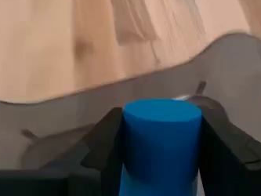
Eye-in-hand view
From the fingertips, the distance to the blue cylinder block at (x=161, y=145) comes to 24 mm.
